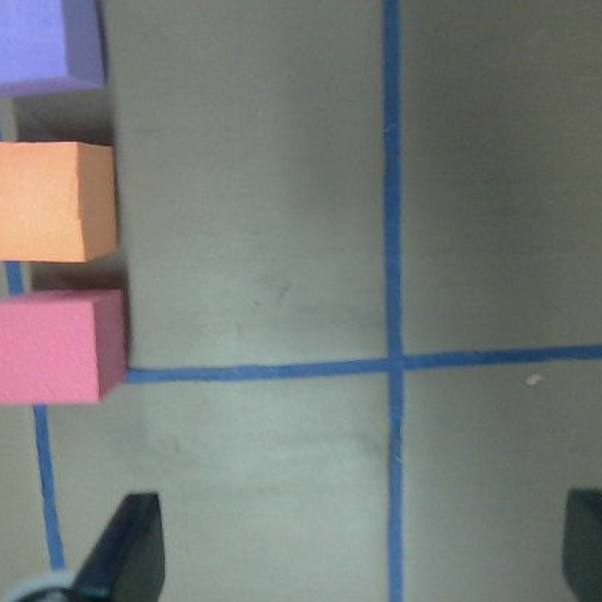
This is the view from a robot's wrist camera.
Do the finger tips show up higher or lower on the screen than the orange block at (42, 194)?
In the picture, the finger tips appear lower than the orange block at (42, 194).
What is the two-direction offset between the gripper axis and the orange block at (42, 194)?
You'd move 6.2 in to the left and 2.9 in up.
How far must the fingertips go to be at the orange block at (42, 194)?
10.6 in, roughly.
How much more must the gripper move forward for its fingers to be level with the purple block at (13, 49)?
Roughly 7.8 in.
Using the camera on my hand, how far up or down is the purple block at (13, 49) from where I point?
I'd say 5.7 in up.
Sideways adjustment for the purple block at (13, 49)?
That's 6.4 in to the left.
